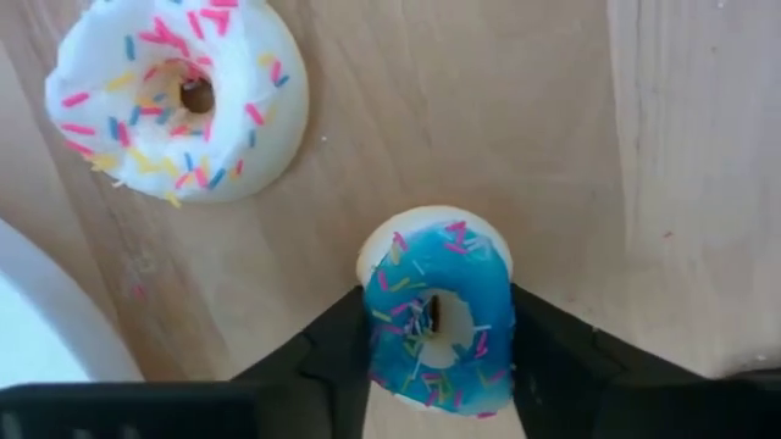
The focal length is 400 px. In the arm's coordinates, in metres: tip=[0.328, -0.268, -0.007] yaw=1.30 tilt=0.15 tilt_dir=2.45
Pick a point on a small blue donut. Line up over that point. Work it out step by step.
Small blue donut: at (436, 320)
Spot straight below the gripper: (430, 291)
Offset right in the picture ≈ -0.001 m
Offset up in the picture ≈ 0.000 m
Picture right, in the arm's axes = (cos(yaw), sin(yaw)) = (cos(1.30), sin(1.30)) = (0.267, 0.964)
Picture up, in the arm's axes = (-sin(yaw), cos(yaw)) = (-0.964, 0.267)
Move = offset right · picture right + offset up · picture up = -0.001 · (0.267, 0.964) + 0.000 · (-0.964, 0.267) = (0.000, -0.001) m
Goal = tip + move = (0.328, -0.268) + (0.000, -0.001) = (0.328, -0.269) m
Length of the move = √(0.000² + (-0.001)²) = 0.001 m
Lined up to begin with (within 0.02 m)? 0.001 < 0.02, so yes
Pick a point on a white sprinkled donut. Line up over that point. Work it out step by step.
White sprinkled donut: at (177, 99)
Spot straight below the gripper: (430, 291)
Offset right in the picture ≈ -0.059 m
Offset up in the picture ≈ 0.050 m
Picture right, in the arm's axes = (cos(yaw), sin(yaw)) = (cos(1.30), sin(1.30)) = (0.267, 0.964)
Picture up, in the arm's axes = (-sin(yaw), cos(yaw)) = (-0.964, 0.267)
Move = offset right · picture right + offset up · picture up = -0.059 · (0.267, 0.964) + 0.050 · (-0.964, 0.267) = (-0.064, -0.044) m
Goal = tip + move = (0.328, -0.268) + (-0.064, -0.044) = (0.264, -0.312) m
Length of the move = √((-0.064)² + (-0.044)²) = 0.078 m
Lined up to begin with (within 0.02 m)? 0.078 ≥ 0.02, so no
